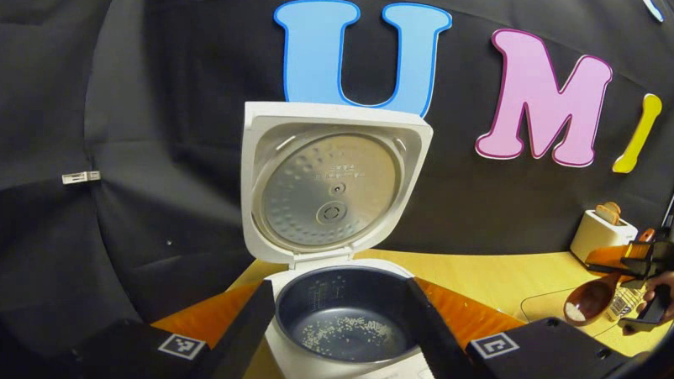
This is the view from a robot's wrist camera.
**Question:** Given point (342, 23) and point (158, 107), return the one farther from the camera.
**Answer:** point (158, 107)

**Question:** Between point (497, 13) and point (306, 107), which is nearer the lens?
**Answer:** point (306, 107)

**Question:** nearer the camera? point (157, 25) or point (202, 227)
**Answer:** point (157, 25)

